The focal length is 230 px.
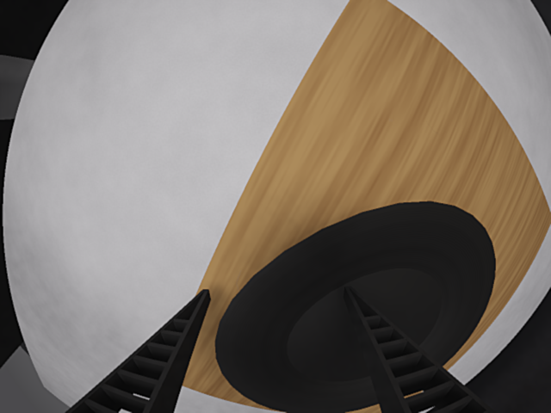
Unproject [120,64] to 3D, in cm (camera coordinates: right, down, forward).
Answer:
(-9.0, -8.2, 9.3)

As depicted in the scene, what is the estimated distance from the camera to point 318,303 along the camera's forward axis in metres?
0.132

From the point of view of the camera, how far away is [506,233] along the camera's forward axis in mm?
128

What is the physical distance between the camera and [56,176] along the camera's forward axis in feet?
0.361

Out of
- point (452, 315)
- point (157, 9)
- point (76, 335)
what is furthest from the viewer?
point (76, 335)

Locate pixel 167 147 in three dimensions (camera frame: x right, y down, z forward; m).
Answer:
(-0.057, -0.031, 0.108)

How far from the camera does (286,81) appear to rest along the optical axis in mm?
100

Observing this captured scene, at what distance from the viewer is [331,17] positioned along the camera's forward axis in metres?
0.089

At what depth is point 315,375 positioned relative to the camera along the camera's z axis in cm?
15.7

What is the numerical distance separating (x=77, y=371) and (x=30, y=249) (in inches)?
9.24

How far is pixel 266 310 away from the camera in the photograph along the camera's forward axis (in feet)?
0.398

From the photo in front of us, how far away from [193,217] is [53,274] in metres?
0.171

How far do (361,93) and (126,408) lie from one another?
0.170 m

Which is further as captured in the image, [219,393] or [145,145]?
[219,393]

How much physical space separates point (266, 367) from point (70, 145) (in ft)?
0.693

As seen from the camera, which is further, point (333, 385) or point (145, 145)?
point (333, 385)

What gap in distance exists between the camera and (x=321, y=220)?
12.0 centimetres
